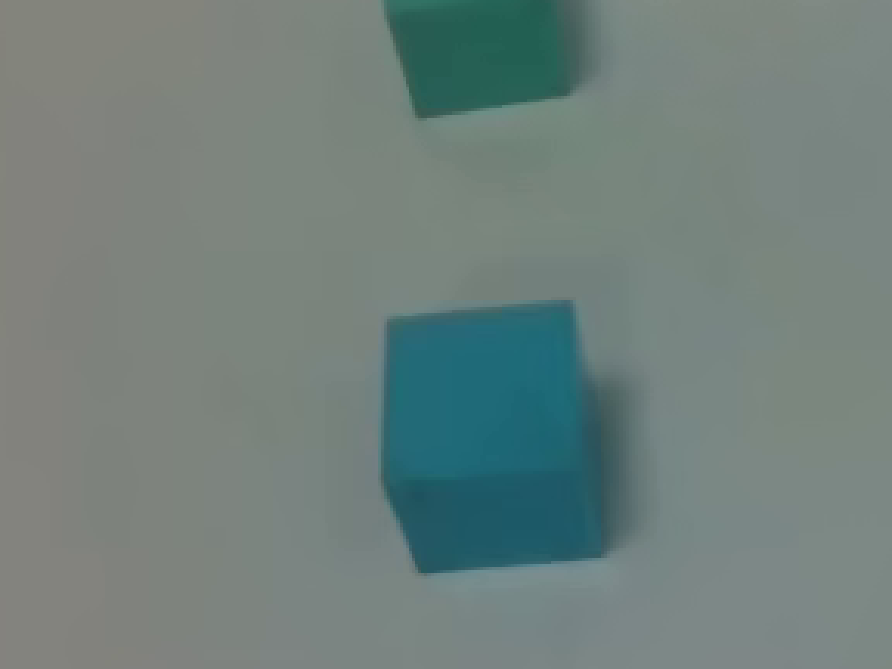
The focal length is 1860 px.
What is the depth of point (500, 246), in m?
0.454
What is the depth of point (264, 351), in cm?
43.8
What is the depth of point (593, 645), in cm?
38.3
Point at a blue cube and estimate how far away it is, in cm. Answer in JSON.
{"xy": [487, 432], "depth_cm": 37.0}
